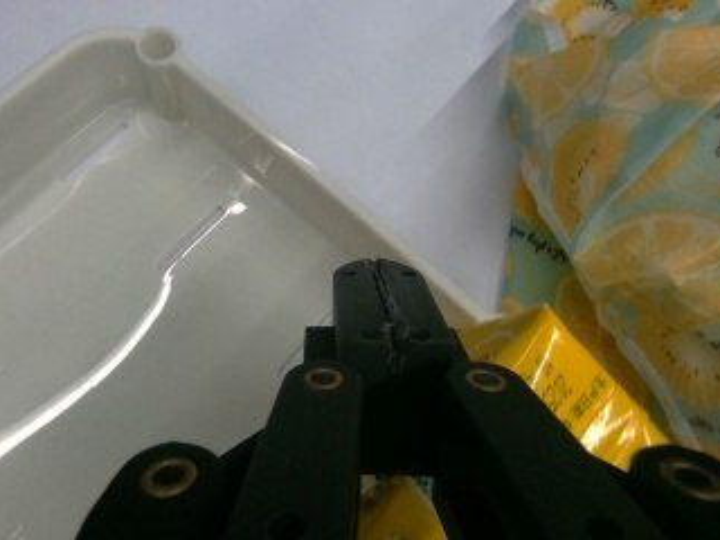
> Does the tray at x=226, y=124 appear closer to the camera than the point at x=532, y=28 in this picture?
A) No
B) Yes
B
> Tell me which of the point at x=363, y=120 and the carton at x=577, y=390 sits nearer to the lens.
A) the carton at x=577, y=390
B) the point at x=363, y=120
A
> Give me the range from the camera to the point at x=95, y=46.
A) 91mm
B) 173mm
B
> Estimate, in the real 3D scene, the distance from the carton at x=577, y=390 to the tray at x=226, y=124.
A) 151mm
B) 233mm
A
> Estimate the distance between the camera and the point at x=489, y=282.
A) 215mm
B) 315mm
A
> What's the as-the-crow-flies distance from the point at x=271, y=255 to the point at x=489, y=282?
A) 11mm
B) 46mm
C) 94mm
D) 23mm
C
